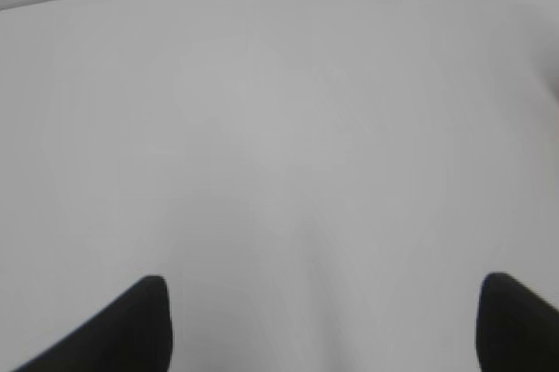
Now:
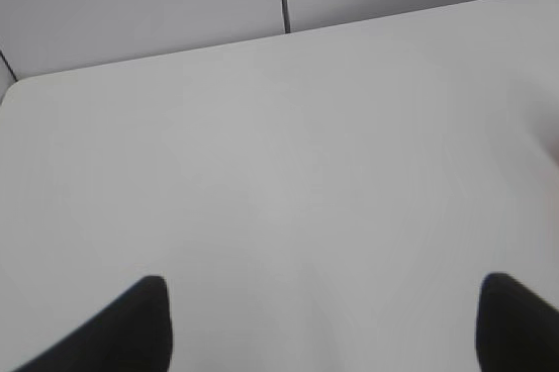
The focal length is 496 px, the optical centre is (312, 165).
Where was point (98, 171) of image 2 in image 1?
[76, 115]
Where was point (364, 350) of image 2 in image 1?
[358, 304]
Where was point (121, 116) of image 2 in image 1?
[98, 54]
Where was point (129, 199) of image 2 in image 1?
[111, 146]
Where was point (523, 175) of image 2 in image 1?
[527, 119]
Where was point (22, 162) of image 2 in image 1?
out of view
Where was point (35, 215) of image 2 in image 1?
[11, 163]
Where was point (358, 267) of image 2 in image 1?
[352, 218]
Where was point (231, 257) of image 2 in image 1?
[220, 208]
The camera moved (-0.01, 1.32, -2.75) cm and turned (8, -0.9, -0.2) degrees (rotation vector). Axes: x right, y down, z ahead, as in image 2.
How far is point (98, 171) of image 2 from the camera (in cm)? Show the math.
Match in image 1: (76, 115)
Lens distortion: small
With the camera's turn undone = (76, 115) rotated by (-8, 0.9, 0.2) degrees = (87, 184)
Shift in y = 184 - 171 = 13 px
Pixels from centre = 184 - 165 = 19 px
Depth = (focal length * move down - pixels from centre * move ahead) / shift = (496 * 1.32 - 19 * (-2.75)) / 13 = (654.72 - (-52.25)) / 13 = 706.97 / 13 = 54.4 cm
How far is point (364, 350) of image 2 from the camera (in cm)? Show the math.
Match in image 1: (358, 304)
Lens distortion: small
With the camera's turn undone = (358, 304) rotated by (-8, 0.9, 0.2) degrees = (368, 383)
Shift in y = 383 - 350 = 33 px
Pixels from centre = 383 - 165 = 218 px
Depth = (focal length * move down - pixels from centre * move ahead) / shift = (496 * 1.32 - 218 * (-2.75)) / 33 = (654.72 - (-599.5)) / 33 = 1254.22 / 33 = 38.0 cm
